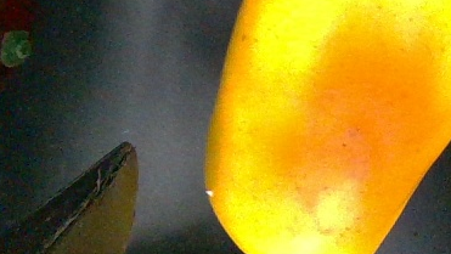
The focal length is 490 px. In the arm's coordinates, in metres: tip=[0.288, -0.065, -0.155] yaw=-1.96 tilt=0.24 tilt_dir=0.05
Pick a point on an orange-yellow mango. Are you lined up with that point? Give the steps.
Orange-yellow mango: at (345, 74)
Spot straight below the gripper: (336, 138)
Gap right in the picture ~ 0.001 m
Gap up in the picture ~ 0.016 m
Picture right, in the arm's axes = (cos(yaw), sin(yaw)) = (cos(-1.96), sin(-1.96)) = (-0.379, -0.925)
Picture up, in the arm's axes = (-sin(yaw), cos(yaw)) = (0.925, -0.379)
Move = gap right * picture right + gap up * picture up = 0.001 * (-0.379, -0.925) + 0.016 * (0.925, -0.379) = (0.014, -0.007) m
New position = tip + move = (0.288, -0.065) + (0.014, -0.007) = (0.302, -0.072) m
Length of the move = sqrt(0.014**2 + (-0.007)**2) = 0.016 m
Lined up (within 0.02 m)? 0.016 < 0.02, so yes
